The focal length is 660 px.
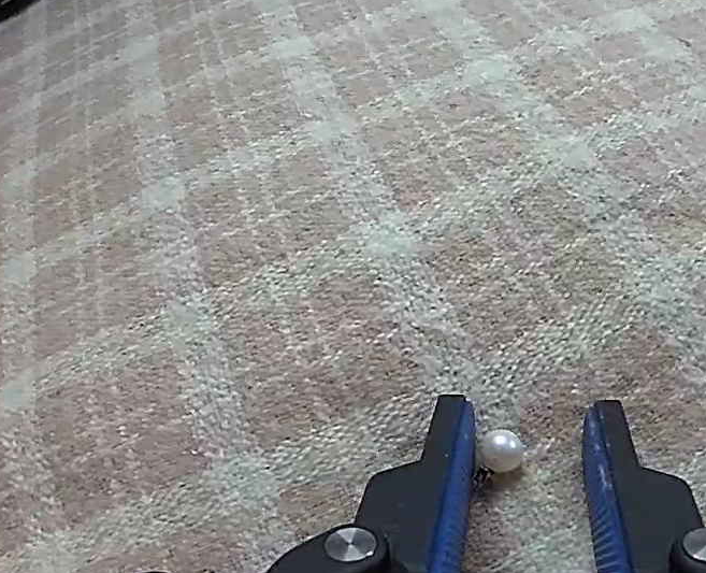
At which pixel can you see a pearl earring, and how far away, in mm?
(503, 454), 115 mm

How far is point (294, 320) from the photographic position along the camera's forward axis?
142mm

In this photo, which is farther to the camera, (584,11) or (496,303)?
(584,11)

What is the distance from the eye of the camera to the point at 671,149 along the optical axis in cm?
14.5

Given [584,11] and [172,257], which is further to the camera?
[584,11]

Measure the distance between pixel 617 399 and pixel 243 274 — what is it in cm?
8.6

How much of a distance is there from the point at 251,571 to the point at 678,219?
0.381ft

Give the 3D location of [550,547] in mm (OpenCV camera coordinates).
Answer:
(32, 46, 106)

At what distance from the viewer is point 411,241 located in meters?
0.147

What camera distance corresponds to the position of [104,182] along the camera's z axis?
0.592ft

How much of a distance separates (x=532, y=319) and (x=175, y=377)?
77 millimetres

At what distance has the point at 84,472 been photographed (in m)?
0.133

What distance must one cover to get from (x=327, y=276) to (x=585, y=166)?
65 mm

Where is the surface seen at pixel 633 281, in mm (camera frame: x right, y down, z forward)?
(58, -1, 129)

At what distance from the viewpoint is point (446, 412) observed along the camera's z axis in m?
0.116

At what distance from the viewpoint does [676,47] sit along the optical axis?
0.540 ft

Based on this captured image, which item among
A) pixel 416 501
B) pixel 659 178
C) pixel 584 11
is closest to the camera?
pixel 416 501

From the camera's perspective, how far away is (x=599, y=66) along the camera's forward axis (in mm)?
165
